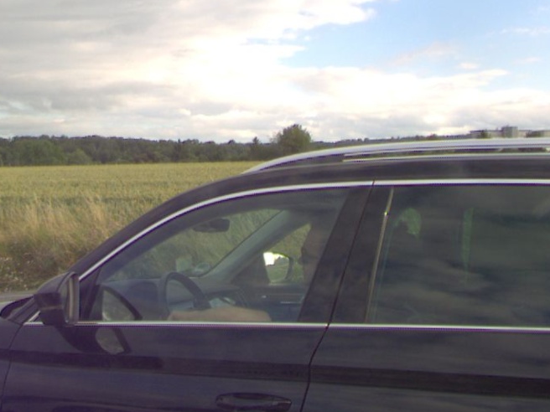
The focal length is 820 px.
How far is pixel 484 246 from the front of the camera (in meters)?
2.41

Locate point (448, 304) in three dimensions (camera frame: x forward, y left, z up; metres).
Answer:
(2.51, -0.47, -0.27)

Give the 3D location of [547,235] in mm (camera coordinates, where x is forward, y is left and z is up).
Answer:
(2550, -741, -82)

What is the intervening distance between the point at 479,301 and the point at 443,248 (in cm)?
17

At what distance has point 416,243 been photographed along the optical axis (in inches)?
99.1

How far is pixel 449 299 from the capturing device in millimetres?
2270

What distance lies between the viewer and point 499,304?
2457 millimetres

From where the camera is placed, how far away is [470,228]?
2.43 metres

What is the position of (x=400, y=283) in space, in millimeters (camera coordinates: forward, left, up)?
(2327, -318, -200)

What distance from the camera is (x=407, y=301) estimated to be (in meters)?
2.43

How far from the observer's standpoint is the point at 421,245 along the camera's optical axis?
247cm

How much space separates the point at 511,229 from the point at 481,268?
6.1 inches

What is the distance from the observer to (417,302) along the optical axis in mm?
2537

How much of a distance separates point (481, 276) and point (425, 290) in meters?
0.15

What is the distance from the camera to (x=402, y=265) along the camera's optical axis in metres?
2.50
